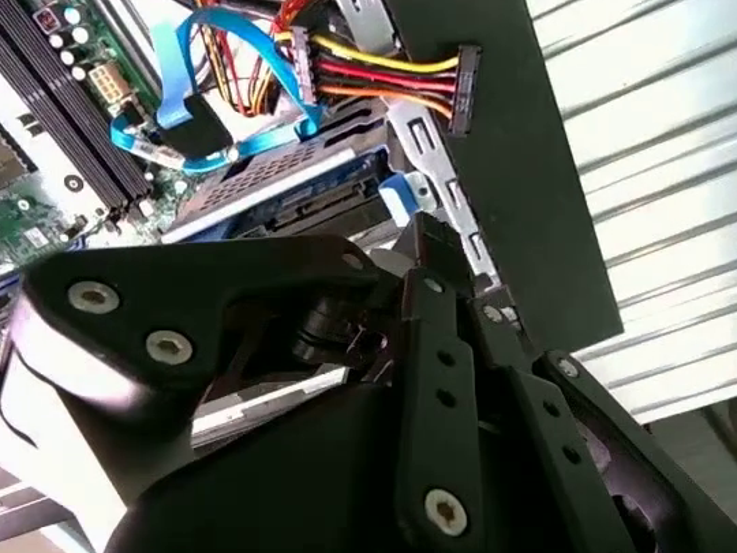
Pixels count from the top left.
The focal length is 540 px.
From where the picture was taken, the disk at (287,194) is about 20.9 cm away.
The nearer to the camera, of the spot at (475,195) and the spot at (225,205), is the spot at (475,195).
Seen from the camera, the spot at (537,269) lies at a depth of 19.2 cm.
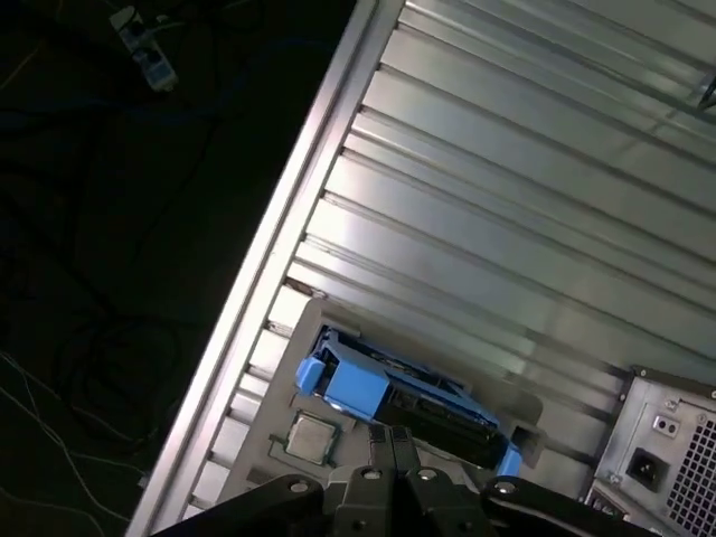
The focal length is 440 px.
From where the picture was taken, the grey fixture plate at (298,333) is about 36.5 cm away.
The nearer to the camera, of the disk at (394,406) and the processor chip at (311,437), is the disk.
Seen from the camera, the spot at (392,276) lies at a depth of 37.6 cm.
